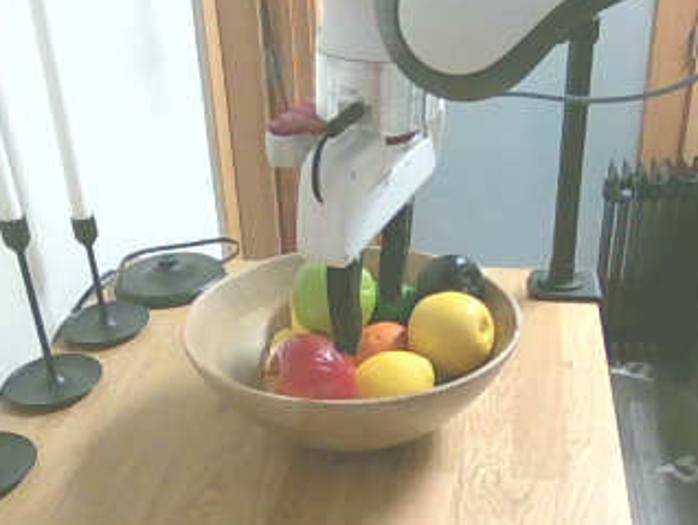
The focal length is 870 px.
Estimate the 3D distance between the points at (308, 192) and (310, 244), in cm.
3.6
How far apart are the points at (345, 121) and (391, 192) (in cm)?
8.7
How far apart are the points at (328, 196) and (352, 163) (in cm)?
2.6
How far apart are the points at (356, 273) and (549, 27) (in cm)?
23.8
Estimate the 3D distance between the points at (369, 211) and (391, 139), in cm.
5.2
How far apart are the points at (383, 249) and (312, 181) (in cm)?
18.2
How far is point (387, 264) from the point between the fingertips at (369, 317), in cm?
5.0
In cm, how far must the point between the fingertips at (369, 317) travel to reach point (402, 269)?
5.2
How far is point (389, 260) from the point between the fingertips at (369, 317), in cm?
5.3
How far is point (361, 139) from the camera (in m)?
0.580
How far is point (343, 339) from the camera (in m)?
0.677
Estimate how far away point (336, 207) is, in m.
0.562
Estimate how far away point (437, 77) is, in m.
0.463
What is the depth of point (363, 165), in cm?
57.3
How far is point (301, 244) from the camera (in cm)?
58.5
